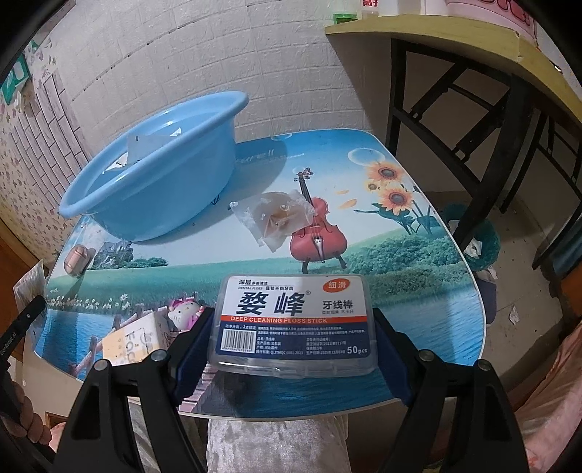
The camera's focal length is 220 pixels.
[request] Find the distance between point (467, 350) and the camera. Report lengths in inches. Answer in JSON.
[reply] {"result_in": 4.2}
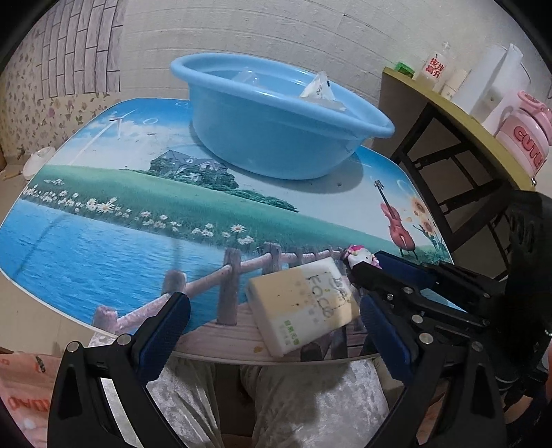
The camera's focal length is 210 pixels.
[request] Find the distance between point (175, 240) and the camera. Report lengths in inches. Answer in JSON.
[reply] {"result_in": 5.5}
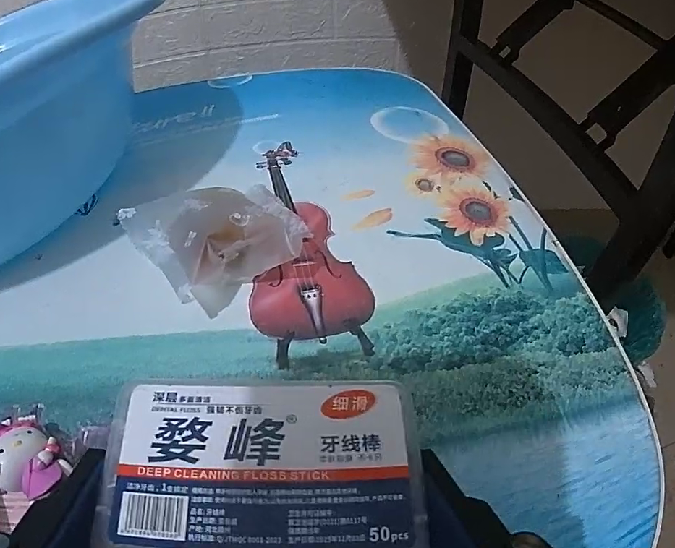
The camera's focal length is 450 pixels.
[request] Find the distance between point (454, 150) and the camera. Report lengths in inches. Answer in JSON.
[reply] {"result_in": 9.8}
